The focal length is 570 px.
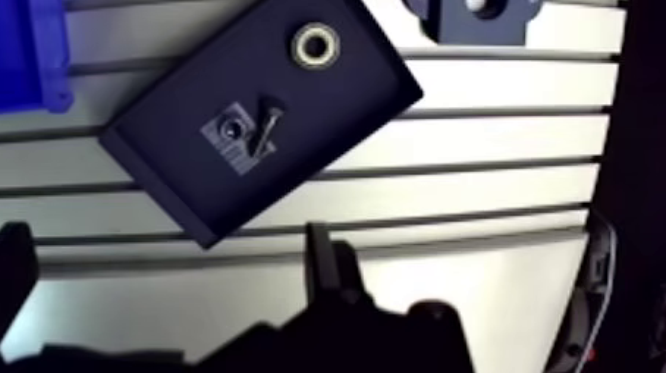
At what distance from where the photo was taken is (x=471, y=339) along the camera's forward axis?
570mm

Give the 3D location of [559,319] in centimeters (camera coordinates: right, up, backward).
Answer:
(25.6, -14.8, -58.1)

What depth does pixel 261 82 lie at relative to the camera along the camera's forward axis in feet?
1.337

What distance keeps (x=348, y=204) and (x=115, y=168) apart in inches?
7.63

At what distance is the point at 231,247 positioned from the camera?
1.558 feet

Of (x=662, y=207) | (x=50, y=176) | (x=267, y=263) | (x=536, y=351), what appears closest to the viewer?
(x=50, y=176)

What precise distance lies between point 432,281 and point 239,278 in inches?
6.99

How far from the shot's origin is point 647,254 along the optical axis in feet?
6.326

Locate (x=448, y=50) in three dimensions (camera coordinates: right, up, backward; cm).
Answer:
(9.2, 10.6, -43.0)

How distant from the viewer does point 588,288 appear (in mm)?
555

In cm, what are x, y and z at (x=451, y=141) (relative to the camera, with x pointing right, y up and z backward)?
(9.9, 3.7, -46.5)

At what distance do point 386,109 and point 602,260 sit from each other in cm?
30.3

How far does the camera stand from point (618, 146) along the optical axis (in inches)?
65.37

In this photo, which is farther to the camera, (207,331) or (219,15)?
(207,331)

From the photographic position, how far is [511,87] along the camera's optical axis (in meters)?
0.451

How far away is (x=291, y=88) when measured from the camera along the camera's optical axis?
414 millimetres

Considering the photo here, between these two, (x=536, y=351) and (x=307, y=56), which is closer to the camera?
(x=307, y=56)

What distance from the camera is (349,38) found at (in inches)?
15.93

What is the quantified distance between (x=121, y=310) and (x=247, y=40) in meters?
0.267

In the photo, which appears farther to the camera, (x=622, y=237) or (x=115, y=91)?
(x=622, y=237)

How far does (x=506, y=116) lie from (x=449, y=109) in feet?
0.179

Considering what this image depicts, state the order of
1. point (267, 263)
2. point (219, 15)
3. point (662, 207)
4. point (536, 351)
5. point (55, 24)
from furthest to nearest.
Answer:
point (662, 207), point (536, 351), point (267, 263), point (219, 15), point (55, 24)

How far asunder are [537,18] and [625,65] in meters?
1.347
